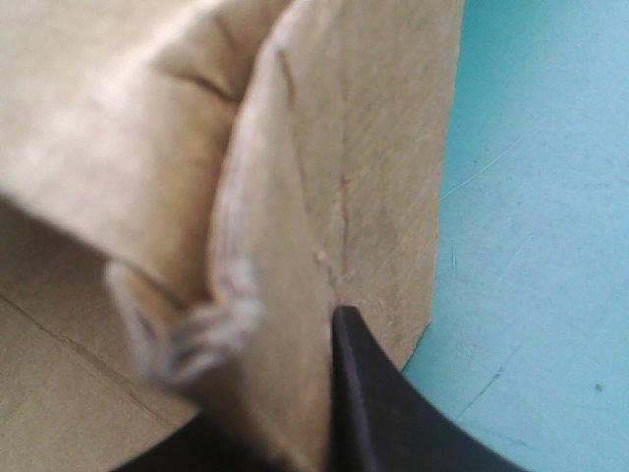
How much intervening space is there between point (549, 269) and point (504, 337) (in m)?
0.04

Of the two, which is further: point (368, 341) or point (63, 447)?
point (63, 447)

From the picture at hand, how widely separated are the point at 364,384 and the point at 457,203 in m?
0.17

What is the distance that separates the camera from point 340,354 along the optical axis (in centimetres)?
9.5

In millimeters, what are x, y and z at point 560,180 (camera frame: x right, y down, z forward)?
(116, -15, 230)

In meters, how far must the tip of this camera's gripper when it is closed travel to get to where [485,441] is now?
0.11

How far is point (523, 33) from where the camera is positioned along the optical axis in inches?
10.75

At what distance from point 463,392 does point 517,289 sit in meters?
0.05

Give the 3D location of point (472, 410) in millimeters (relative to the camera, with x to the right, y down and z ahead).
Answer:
(63, 79, 195)

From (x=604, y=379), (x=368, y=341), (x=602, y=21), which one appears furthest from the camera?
(x=602, y=21)

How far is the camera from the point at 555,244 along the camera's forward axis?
8.54 inches

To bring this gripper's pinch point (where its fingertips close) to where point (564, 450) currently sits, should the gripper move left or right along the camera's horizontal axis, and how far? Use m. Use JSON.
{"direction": "right", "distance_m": 0.092}

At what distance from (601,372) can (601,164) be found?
0.10 metres

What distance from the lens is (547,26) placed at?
0.890 ft

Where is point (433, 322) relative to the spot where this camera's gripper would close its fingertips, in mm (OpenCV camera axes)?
(52, 16, 92)

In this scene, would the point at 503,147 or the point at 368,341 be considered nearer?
the point at 368,341

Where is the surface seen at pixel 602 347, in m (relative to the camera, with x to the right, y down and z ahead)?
(0.115, 0.053, 0.194)

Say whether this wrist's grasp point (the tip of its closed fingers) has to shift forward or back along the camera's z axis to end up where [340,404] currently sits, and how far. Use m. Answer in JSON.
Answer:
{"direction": "back", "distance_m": 0.038}

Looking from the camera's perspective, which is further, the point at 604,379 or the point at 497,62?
the point at 497,62

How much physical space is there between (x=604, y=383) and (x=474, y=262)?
0.220ft

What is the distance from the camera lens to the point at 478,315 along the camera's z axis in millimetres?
211

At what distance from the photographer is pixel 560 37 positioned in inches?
10.47

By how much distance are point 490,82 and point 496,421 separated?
0.17 meters

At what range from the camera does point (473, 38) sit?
0.28m

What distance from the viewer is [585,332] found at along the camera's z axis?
198 mm

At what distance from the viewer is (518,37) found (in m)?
0.27

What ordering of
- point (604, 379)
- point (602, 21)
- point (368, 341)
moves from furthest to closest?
point (602, 21) > point (604, 379) > point (368, 341)
